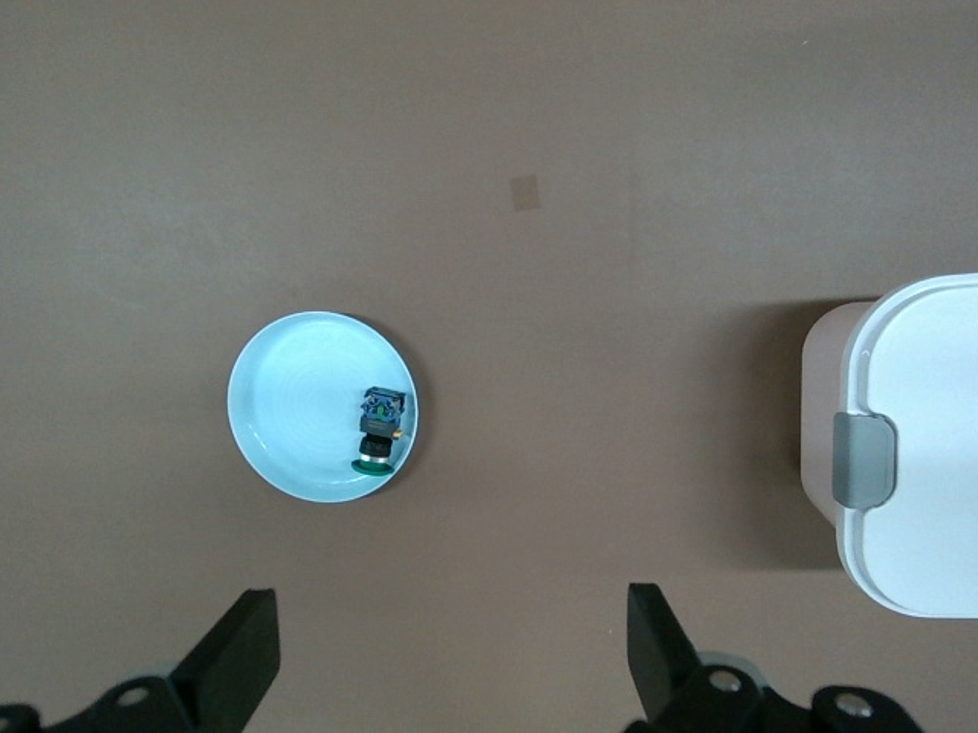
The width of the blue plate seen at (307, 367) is 0.184 m.
